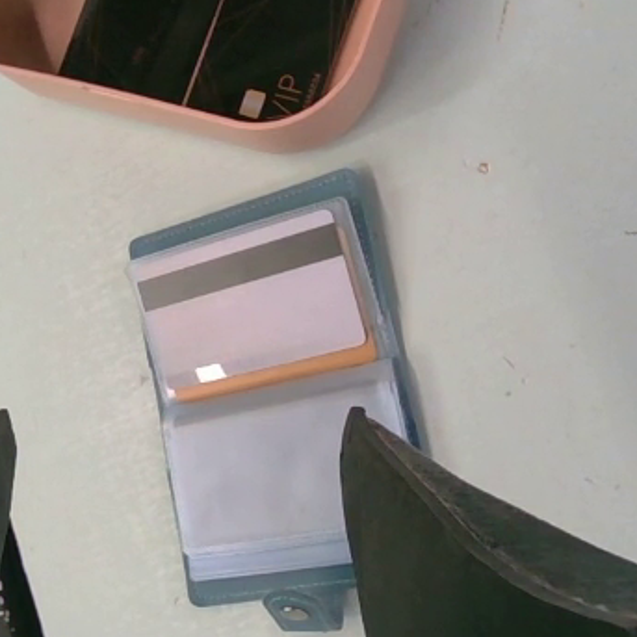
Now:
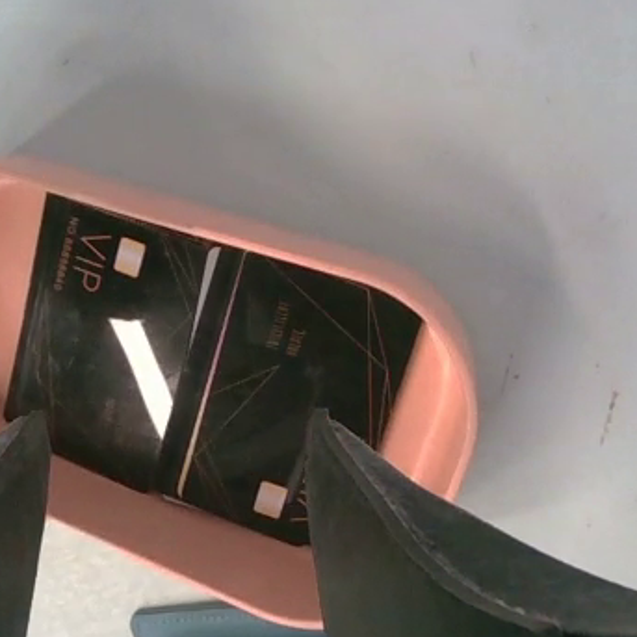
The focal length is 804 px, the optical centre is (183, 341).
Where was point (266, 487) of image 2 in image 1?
[250, 94]
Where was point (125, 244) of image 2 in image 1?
out of view
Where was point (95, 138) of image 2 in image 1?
out of view
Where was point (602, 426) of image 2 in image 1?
[498, 26]
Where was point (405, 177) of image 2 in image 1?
out of view
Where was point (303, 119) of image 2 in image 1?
out of view
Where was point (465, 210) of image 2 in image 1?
out of view
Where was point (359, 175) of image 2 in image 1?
out of view
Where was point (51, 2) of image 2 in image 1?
out of view
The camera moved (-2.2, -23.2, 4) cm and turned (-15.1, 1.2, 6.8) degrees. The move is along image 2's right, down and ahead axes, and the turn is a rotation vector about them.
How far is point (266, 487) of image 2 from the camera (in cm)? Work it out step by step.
Same point in image 1: (250, 94)
Lens distortion: small
With the camera's turn undone = (250, 94) rotated by (15.1, -1.2, -6.8) degrees = (193, -170)
Parallax in y = -170 - 487 = -657 px
Pixels from centre = -170 - 341 = -511 px
Depth = (focal length · move down - pixels from centre · move ahead) / parallax = (804 · (-23.2) - (-511) · 4) / (-657) = (-18652.8 - (-2044)) / (-657) = -16608.8 / (-657) = 25.3 cm
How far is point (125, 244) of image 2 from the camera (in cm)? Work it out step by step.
Same point in image 1: out of view, so can't triangulate
Depth by eye ≈ 25.1 cm
